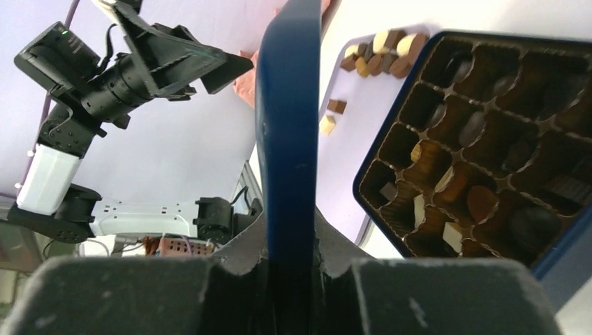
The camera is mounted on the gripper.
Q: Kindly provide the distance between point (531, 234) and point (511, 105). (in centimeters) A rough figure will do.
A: Roughly 9cm
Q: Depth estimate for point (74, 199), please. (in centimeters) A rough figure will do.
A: Roughly 54cm
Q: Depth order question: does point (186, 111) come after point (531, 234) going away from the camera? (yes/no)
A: Yes
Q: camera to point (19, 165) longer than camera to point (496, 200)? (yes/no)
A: Yes
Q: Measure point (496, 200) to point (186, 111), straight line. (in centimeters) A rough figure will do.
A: Roughly 79cm
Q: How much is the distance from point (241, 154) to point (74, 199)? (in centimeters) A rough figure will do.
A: Roughly 48cm
